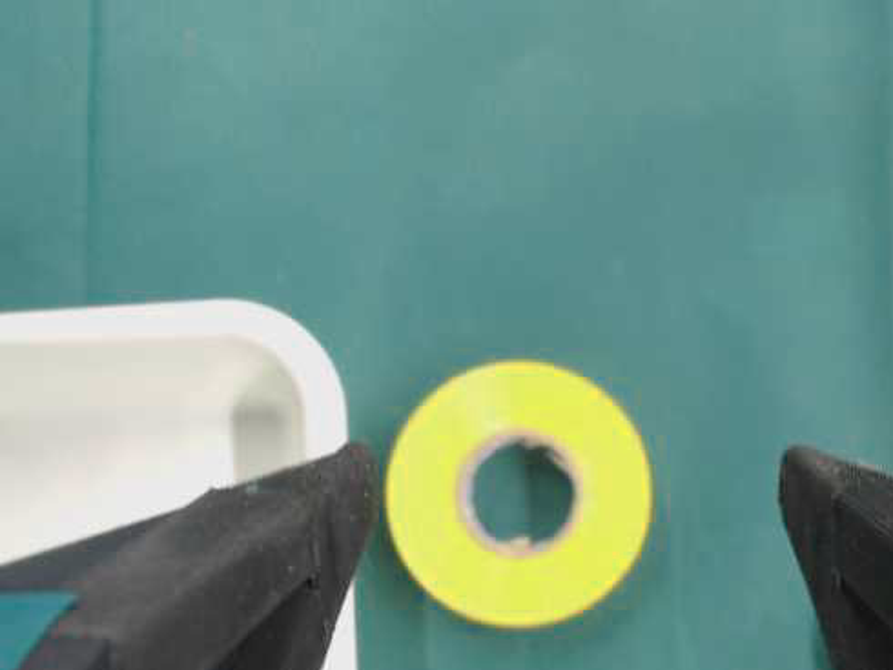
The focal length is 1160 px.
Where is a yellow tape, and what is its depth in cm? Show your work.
Position in the image: (516, 585)
Opposite edges: (517, 361), (517, 627)
Size in the image = 627 - 361 = 266 px
True size ≈ 7.5 cm
Depth = focal length * true size / size in the image = 1160 * 7.5 / 266 = 32.7 cm
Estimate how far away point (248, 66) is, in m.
0.36
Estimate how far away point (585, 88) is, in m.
0.35
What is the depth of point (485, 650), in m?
0.34
